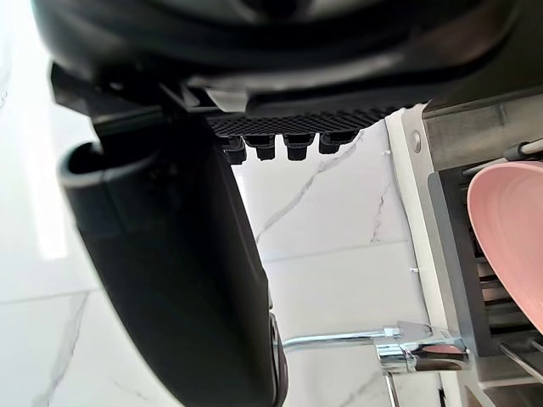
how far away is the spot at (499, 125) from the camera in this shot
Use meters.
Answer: 0.256 m or so.
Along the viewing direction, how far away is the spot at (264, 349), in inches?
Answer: About 3.0 in from the camera.
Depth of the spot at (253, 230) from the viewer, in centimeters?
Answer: 49.0 cm or so.
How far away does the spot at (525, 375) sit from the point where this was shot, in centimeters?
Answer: Somewhere near 24.2 cm.
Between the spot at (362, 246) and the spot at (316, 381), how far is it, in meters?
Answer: I'd say 0.252 m.
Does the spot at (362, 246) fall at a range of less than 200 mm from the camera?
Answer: no
